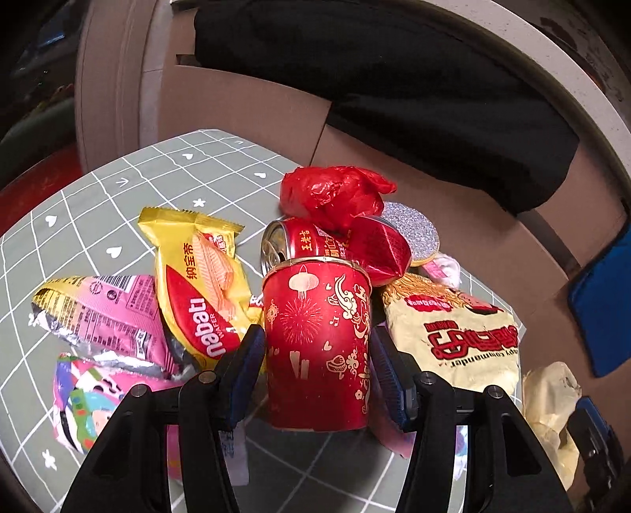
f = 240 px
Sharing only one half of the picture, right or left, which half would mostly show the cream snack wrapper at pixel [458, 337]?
right
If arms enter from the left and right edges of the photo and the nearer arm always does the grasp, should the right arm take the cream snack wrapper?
yes
